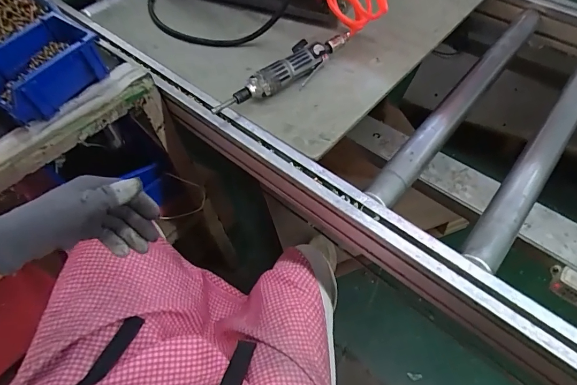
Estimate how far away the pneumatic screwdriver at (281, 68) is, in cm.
61.7
